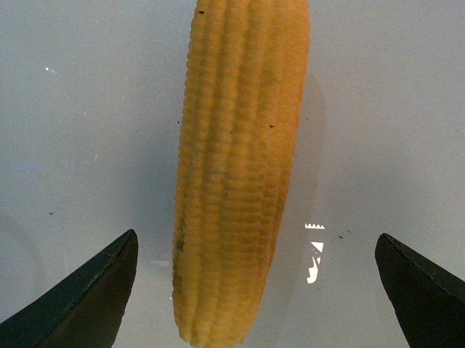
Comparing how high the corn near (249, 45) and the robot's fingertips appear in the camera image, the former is higher.
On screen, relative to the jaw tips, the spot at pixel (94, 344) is lower.
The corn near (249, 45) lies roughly 2.6 inches from the fingertips.
